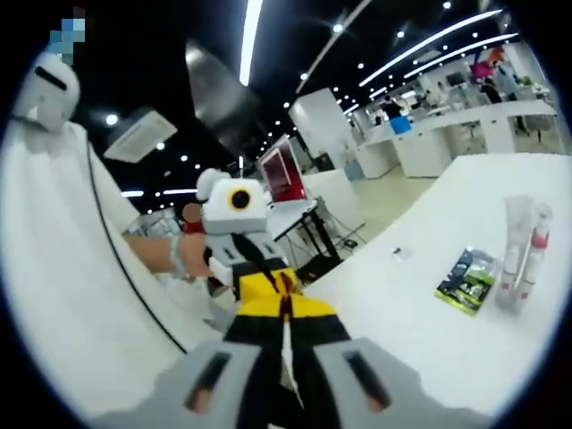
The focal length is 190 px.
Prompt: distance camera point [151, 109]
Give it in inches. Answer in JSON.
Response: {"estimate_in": 59.0}

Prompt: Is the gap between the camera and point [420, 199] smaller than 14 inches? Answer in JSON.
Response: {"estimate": false}

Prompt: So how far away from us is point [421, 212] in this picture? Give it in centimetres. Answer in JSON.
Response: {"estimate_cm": 52.4}

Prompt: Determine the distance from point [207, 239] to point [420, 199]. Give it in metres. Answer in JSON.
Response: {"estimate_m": 0.734}

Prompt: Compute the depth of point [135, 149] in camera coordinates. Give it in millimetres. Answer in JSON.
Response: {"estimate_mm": 1919}

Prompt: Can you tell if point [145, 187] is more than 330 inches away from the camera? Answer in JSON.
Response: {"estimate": false}

